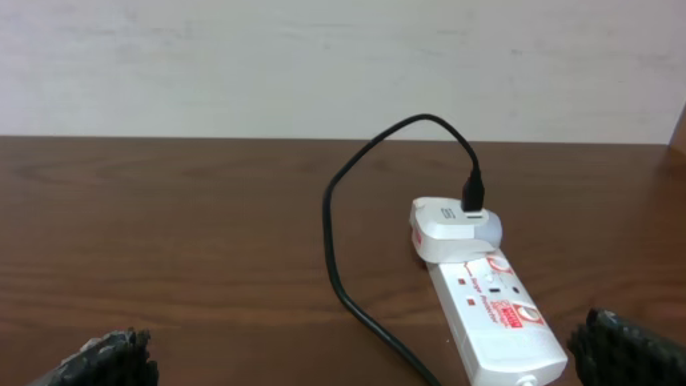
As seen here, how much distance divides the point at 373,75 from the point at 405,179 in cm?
15.4

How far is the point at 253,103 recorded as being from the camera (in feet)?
1.92

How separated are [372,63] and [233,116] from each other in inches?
7.85

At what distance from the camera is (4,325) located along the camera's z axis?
11.92 inches

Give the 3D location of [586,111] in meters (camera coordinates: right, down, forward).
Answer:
(0.346, -0.116, 0.609)

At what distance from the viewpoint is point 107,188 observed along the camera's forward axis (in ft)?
1.55

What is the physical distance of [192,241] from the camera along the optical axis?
39.8 cm

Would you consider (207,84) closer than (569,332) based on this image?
No

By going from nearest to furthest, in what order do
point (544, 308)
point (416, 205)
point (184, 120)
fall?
point (544, 308), point (416, 205), point (184, 120)

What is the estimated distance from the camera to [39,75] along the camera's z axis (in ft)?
1.81

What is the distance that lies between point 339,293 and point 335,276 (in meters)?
0.02

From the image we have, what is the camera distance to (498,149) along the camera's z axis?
607 millimetres

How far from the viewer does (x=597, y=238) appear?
42.9 cm

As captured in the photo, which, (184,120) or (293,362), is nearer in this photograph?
(293,362)

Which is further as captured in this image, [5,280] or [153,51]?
[153,51]

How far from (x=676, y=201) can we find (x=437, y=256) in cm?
35.5

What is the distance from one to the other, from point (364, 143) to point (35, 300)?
0.41 meters

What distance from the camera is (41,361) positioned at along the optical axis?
0.28 metres

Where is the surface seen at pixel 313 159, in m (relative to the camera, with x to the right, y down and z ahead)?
(-0.037, -0.043, 0.558)

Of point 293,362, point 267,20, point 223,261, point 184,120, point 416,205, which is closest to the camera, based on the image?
point 293,362

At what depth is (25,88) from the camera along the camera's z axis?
1.837 ft

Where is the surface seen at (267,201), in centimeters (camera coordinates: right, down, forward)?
(-8.1, 0.9, 46.3)

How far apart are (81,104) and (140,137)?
82 millimetres
